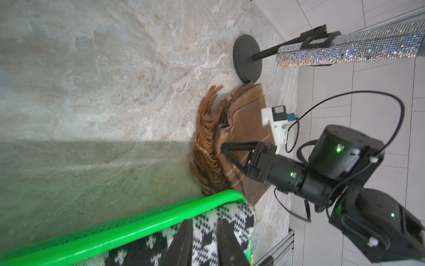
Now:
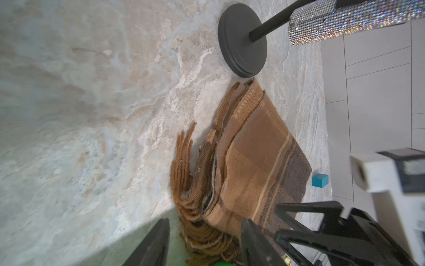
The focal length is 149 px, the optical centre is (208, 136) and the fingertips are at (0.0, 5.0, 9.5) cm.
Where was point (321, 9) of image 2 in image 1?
[294, 48]
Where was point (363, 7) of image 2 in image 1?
[312, 51]
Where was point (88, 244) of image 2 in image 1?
[126, 133]
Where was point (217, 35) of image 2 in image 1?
[232, 48]
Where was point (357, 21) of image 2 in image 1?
[309, 57]
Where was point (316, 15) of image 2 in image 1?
[291, 50]
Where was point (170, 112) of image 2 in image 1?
[195, 79]
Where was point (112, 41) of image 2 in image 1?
[175, 21]
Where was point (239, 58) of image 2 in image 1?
[243, 68]
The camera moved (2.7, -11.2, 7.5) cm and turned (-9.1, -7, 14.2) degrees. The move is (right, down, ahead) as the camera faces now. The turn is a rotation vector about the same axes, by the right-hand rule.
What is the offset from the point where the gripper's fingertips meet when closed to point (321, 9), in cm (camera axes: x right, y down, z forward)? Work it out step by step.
Same point in image 1: (294, 48)
Lens distortion: small, but non-square pixels can throw off triangulation
Estimated depth ~ 16.1 cm
Right of the camera ~ 12.3 cm
Down from the camera ~ -12.9 cm
Offset = (right, down, depth) - fingertips = (12.3, -12.9, 16.1) - (0.0, 5.0, 9.5) = (12.3, -17.9, 6.6) cm
Between the fingers? no
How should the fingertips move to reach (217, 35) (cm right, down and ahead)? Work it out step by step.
Same point in image 1: (232, 48)
Lens distortion: small, but non-square pixels can throw off triangulation
Estimated depth ~ 23.9 cm
Right of the camera ~ 1.4 cm
Down from the camera ~ -15.1 cm
Offset = (right, down, depth) - fingertips = (1.4, -15.1, 23.9) - (0.0, 5.0, 9.5) = (1.4, -20.1, 14.4) cm
Between the fingers? no
